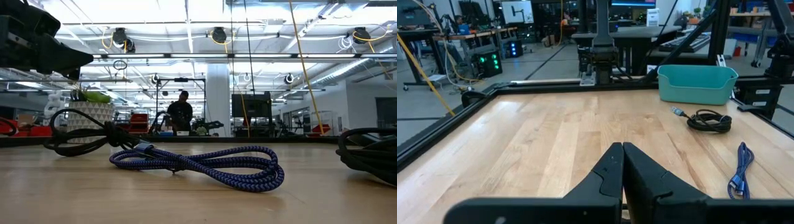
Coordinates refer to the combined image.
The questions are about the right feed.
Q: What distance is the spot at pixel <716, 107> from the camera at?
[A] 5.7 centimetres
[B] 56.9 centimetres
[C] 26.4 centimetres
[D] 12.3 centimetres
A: [B] 56.9 centimetres
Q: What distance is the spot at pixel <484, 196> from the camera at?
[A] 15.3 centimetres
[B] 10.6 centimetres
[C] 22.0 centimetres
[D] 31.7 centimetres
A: [D] 31.7 centimetres
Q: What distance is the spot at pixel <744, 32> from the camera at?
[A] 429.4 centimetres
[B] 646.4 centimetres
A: [A] 429.4 centimetres
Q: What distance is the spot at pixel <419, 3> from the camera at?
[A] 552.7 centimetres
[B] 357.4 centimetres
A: [B] 357.4 centimetres
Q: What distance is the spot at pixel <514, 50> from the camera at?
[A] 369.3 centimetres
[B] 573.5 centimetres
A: [B] 573.5 centimetres
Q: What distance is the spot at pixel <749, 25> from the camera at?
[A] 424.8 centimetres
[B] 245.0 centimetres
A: [A] 424.8 centimetres
